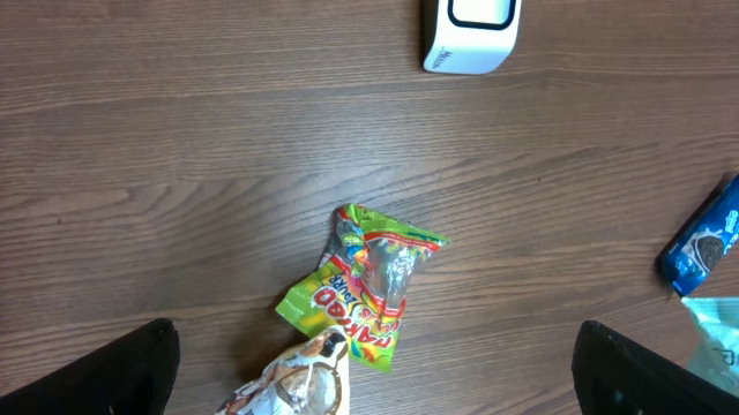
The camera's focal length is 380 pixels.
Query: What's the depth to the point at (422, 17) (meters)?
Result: 0.436 meters.
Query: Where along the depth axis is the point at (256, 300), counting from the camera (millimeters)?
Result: 388 millimeters.
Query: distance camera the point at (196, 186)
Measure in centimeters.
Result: 38.2 centimeters.
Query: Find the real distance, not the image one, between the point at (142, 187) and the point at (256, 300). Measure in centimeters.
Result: 16.1 centimeters.
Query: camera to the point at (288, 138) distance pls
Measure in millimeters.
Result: 402 millimeters.
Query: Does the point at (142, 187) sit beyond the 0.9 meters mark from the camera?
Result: No.
